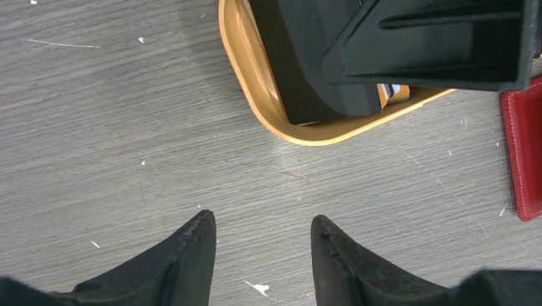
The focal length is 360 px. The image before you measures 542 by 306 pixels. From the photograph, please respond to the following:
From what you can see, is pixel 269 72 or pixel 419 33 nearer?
pixel 419 33

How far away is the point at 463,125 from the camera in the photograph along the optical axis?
0.243 metres

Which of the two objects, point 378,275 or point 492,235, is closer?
point 378,275

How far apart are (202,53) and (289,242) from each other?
141mm

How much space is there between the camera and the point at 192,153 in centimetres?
22.8

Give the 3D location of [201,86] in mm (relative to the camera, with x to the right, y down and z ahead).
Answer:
(-41, -39, 215)

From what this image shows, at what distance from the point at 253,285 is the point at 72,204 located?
0.138 metres

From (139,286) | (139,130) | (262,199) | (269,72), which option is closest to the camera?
(139,286)

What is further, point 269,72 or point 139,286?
point 269,72

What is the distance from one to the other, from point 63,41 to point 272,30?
11.4 cm

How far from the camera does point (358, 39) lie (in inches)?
5.90

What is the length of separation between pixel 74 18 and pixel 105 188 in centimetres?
10.0

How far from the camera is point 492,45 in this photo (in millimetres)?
126

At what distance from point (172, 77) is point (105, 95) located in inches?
1.59

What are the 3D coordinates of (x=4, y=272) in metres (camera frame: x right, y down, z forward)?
(-0.183, 0.082, 0.241)

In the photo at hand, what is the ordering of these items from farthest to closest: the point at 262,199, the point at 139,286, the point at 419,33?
the point at 262,199 > the point at 419,33 > the point at 139,286

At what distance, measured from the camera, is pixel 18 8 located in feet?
0.625

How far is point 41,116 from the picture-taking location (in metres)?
0.209

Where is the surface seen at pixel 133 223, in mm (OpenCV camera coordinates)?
(-92, 47, 240)

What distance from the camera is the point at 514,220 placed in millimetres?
276

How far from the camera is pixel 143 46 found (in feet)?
0.669

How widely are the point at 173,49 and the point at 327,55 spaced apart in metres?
0.093

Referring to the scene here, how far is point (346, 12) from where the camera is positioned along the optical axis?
178 mm
